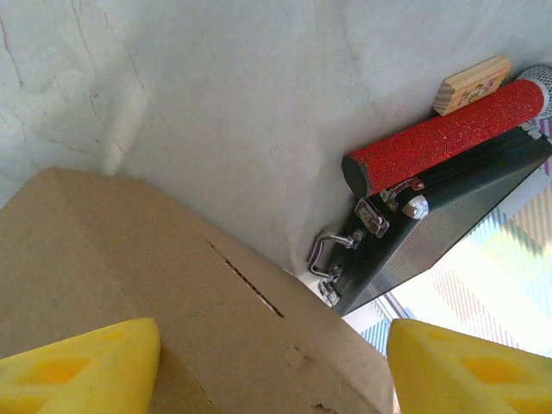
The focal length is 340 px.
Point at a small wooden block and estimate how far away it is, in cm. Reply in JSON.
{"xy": [473, 84], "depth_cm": 26.7}
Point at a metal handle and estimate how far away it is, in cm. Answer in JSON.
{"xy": [316, 253], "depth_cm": 41.8}
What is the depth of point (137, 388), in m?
0.08
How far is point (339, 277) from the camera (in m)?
0.46
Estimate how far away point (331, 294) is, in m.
0.50
